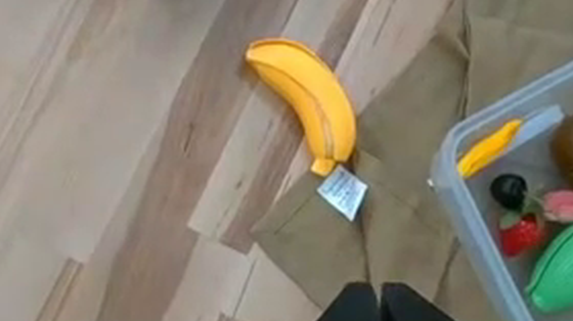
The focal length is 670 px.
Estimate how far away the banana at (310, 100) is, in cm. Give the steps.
True size ~ 9.0 cm
Edges: (274, 40), (345, 159)
Size in pixels = sqrt((345 - 274)**2 + (159 - 40)**2) = 139 px
Depth = focal length * true size / size in pixels = 670 * 9.0 / 139 = 43.4 cm
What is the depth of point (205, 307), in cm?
42.5
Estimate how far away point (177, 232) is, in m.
0.425
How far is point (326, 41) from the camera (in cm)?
46.6
